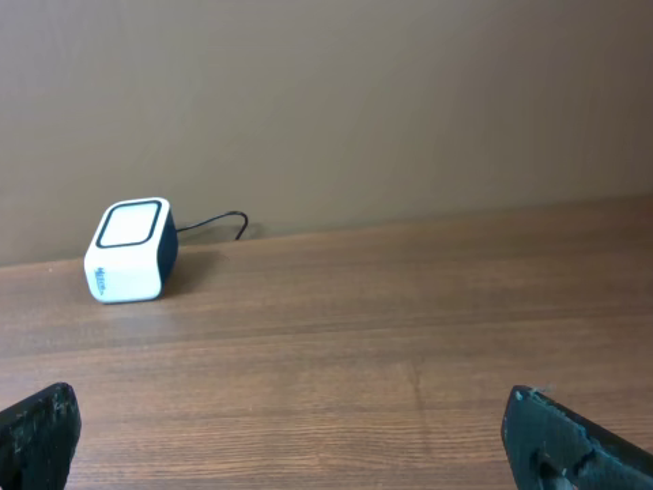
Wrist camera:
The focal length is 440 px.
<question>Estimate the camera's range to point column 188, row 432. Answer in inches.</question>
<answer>Approx. 12.9in</answer>
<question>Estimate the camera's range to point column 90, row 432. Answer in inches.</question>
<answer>Approx. 13.1in</answer>
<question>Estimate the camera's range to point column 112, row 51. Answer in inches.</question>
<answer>Approx. 21.0in</answer>
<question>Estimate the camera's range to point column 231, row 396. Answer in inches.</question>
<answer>Approx. 14.1in</answer>
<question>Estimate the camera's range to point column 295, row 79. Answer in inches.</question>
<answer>Approx. 22.1in</answer>
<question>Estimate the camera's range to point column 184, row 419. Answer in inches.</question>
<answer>Approx. 13.3in</answer>
